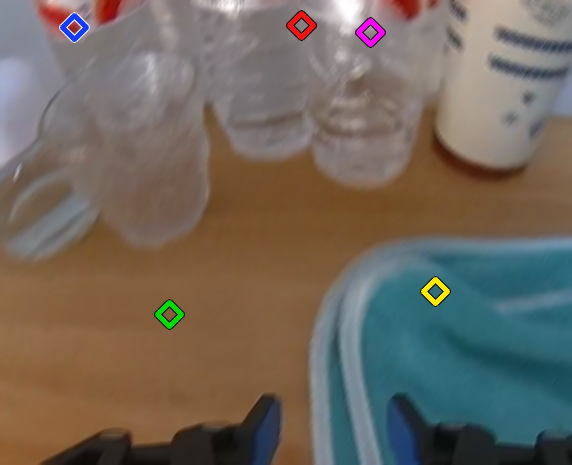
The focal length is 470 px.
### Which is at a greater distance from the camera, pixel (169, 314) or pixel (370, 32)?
pixel (169, 314)

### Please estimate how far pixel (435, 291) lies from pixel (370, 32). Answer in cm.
12.8

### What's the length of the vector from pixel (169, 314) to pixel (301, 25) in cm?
16.2

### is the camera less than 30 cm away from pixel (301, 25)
Yes

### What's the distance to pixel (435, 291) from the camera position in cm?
22.2

